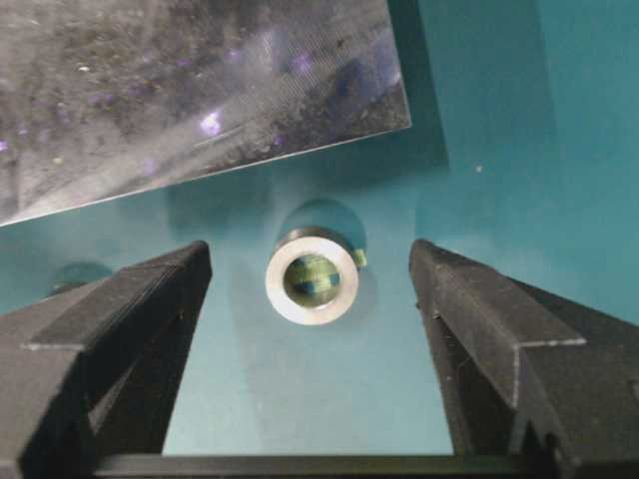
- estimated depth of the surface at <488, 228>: 6.8 inches
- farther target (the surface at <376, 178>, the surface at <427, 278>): the surface at <376, 178>
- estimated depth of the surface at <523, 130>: 6.5 inches
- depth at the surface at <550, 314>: 4.0 inches
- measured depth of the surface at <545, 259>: 6.9 inches
